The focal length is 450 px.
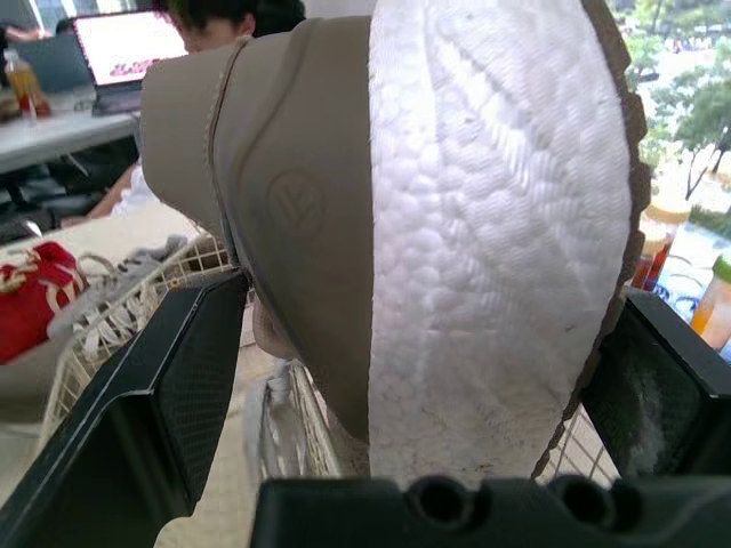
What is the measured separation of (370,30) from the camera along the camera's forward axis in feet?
0.245

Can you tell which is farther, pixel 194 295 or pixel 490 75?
pixel 194 295

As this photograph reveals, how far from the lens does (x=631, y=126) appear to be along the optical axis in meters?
0.060

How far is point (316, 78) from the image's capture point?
0.078 metres

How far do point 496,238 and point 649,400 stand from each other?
3.8cm

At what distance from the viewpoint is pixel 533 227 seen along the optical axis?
0.199 feet

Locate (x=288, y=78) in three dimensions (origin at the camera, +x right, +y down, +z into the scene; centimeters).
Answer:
(-1.4, -3.6, 8.1)

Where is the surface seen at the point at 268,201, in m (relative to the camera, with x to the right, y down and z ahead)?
(-0.018, -0.013, 0.083)

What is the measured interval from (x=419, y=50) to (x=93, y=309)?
484mm

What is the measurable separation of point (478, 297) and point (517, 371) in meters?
0.015

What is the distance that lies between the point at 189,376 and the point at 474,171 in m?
0.054

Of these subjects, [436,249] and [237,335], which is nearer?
[436,249]

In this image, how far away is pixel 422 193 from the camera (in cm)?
6.3

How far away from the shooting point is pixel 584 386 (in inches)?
3.17

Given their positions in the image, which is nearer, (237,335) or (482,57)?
(482,57)

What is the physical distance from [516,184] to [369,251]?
27mm

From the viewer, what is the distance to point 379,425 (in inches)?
2.95

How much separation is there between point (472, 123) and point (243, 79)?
0.052 metres

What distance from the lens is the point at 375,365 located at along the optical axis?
0.231 ft

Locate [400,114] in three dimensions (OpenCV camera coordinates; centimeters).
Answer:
(0.5, -2.3, 6.4)

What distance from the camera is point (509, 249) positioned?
6.1cm
